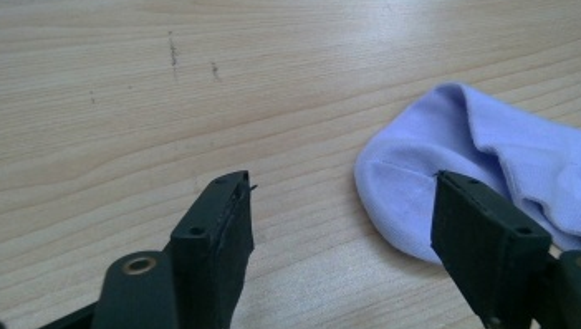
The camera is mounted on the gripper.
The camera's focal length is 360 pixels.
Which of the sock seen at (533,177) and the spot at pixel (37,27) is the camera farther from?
the spot at pixel (37,27)
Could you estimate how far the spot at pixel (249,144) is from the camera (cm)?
~17.6 centimetres
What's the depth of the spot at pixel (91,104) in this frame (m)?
~0.187 metres
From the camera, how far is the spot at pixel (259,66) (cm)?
~20.4 centimetres
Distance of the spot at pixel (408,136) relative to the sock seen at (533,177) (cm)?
~5.6 centimetres
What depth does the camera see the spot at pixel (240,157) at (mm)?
~172 millimetres
